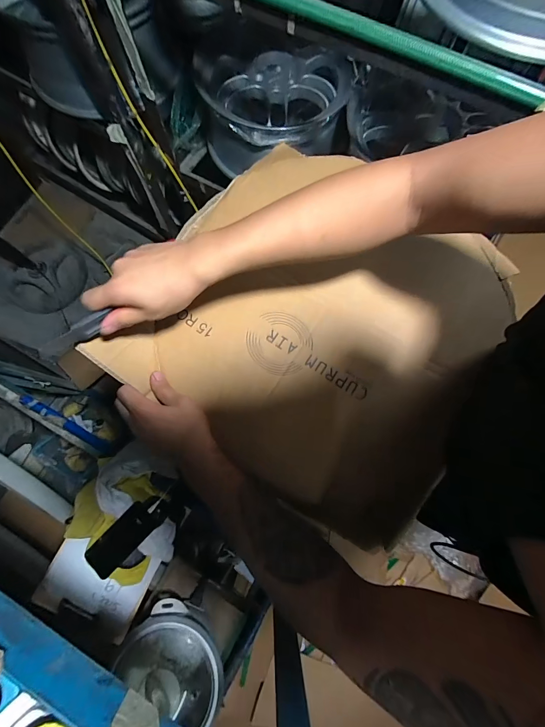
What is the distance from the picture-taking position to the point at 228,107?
0.875 m

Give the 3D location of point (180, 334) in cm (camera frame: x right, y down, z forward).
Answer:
(-13.1, -4.1, 43.2)

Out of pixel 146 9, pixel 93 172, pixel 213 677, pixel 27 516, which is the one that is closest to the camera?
pixel 213 677

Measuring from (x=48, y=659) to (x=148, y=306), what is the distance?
0.315m

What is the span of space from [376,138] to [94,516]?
126.1cm

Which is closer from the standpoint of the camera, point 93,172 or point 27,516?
point 27,516

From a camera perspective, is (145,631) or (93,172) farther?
(93,172)

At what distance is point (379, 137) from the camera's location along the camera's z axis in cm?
86.3

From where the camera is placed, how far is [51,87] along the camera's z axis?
1.004 metres

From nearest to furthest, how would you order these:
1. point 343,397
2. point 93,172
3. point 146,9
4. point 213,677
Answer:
point 343,397
point 213,677
point 146,9
point 93,172

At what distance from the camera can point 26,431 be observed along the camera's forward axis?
1359 millimetres

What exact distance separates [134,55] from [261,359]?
84.8 centimetres

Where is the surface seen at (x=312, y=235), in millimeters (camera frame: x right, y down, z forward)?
(42, -135, 320)

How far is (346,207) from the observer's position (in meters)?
0.307

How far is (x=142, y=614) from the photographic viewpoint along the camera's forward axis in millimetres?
706

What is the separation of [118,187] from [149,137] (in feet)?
2.170

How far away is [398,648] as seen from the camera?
9.16 inches

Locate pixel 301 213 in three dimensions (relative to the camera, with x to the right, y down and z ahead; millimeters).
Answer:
(30, -154, 314)

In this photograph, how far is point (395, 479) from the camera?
1.256 ft

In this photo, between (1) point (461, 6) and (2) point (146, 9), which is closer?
(1) point (461, 6)

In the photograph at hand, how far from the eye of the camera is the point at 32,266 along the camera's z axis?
5.330 feet

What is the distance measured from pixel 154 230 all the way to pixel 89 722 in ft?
6.091

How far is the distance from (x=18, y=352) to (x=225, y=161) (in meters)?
1.367
